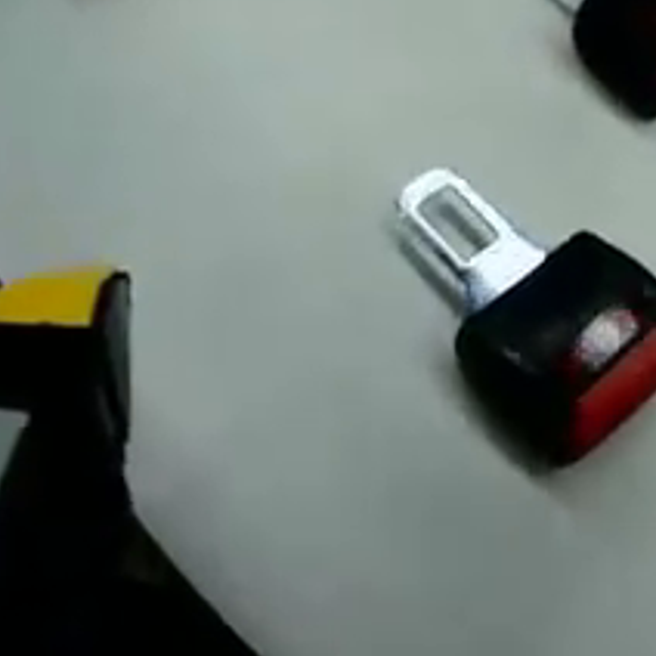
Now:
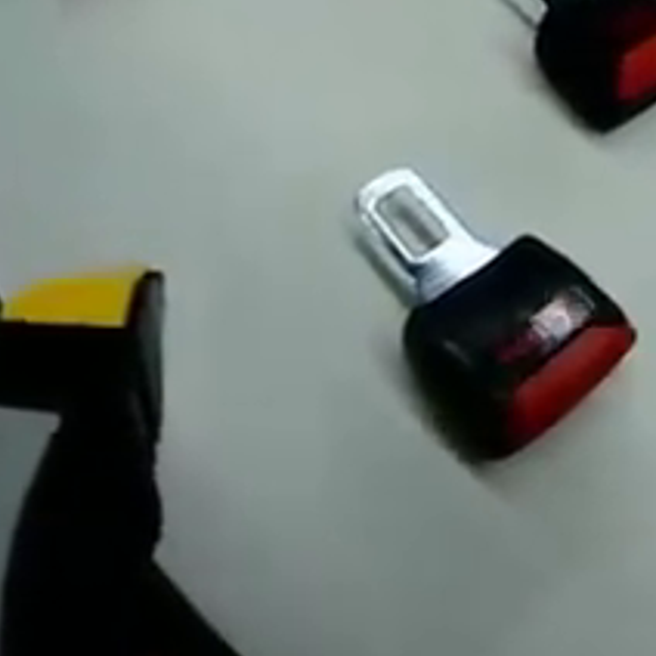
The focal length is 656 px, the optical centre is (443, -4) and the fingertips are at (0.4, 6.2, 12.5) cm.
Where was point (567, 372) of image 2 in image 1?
[634, 373]
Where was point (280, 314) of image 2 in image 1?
[319, 325]
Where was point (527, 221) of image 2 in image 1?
[580, 217]
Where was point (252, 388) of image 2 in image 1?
[291, 404]
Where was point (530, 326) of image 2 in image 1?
[594, 328]
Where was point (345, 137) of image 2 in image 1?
[374, 135]
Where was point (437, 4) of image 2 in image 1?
out of view
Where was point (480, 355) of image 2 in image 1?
[543, 361]
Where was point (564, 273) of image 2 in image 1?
[626, 270]
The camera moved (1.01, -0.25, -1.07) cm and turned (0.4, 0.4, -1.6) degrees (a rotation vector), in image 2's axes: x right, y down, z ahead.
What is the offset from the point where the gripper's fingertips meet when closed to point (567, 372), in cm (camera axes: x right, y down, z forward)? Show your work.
In image 1: (634, 373)
Lens distortion: too large to triangulate
Depth by eye ≈ 14.1 cm
Right of the camera ≈ 3.1 cm
Down from the camera ≈ 9.3 cm
Offset = (right, down, depth) − fingertips = (3.1, 9.3, 14.1) − (0.4, 6.2, 12.5) = (2.7, 3.1, 1.6) cm
If I closed now, would that point be between the fingertips? no
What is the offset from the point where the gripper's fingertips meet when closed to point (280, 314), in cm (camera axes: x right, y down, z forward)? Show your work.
In image 1: (319, 325)
Lens distortion: too large to triangulate
Depth by eye ≈ 16.9 cm
Right of the camera ≈ -4.7 cm
Down from the camera ≈ 9.2 cm
Offset = (right, down, depth) − fingertips = (-4.7, 9.2, 16.9) − (0.4, 6.2, 12.5) = (-5.1, 3.0, 4.4) cm
If I closed now, would that point be between the fingertips? no
